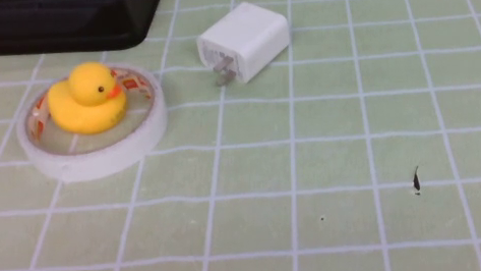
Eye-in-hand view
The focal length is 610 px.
distance the white plug-in charger at (x=242, y=43) and the yellow rubber duck at (x=84, y=100)
No need to be exact.
Roughly 4in.

Does a 1in opening suffice to grasp the yellow rubber duck at (x=84, y=100) across its width? Answer yes or no.
no

How far is the yellow rubber duck at (x=84, y=100) from me, looking through this camera? No need to be exact.
I'd say 15in.

